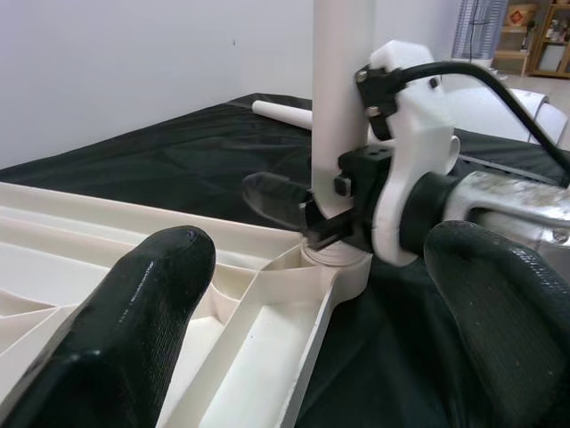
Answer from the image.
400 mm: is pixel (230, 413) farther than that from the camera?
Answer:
no
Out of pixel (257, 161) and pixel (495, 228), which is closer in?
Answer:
The nearer one is pixel (495, 228).
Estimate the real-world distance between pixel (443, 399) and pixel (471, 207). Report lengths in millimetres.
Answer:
It's about 114 mm.
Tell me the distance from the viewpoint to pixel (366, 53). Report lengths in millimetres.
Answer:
192 mm or so.
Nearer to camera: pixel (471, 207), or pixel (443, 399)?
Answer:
The nearer one is pixel (471, 207).
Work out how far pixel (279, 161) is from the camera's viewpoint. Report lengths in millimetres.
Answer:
Pixel (279, 161) sits about 495 mm away.
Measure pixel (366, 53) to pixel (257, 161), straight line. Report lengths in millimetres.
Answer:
Best guess: 318 mm.
